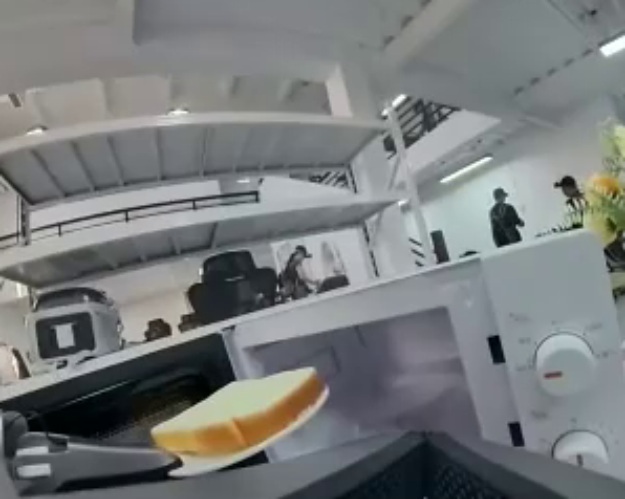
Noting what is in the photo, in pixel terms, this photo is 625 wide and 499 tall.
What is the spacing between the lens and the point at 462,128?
398.3cm

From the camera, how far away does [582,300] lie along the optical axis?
139 millimetres

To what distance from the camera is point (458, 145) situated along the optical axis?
4.08 meters

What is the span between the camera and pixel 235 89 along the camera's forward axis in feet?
10.15

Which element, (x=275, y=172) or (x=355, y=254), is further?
(x=355, y=254)

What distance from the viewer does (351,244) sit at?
4.61m

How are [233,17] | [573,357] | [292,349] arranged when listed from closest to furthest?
[573,357], [292,349], [233,17]

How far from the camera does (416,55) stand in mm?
2349

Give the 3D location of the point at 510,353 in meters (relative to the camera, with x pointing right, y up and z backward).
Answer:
(0.126, -0.069, -0.172)

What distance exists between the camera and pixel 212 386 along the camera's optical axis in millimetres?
384

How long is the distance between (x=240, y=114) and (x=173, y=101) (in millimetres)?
2085

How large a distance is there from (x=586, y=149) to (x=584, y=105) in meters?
0.63

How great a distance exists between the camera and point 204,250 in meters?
1.80

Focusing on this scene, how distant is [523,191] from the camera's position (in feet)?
13.03

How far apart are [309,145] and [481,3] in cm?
179.8

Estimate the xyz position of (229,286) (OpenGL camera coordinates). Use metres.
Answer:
(-0.474, -0.202, -1.888)

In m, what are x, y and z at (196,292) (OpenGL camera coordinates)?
(-0.649, -0.226, -1.829)

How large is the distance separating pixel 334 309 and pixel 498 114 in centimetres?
389.5

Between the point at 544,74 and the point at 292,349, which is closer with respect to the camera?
the point at 292,349

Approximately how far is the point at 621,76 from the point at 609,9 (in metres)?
1.58

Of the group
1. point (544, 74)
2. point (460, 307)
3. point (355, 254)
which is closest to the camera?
point (460, 307)

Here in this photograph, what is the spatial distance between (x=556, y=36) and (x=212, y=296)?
11.892 feet

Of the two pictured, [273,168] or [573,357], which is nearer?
[573,357]
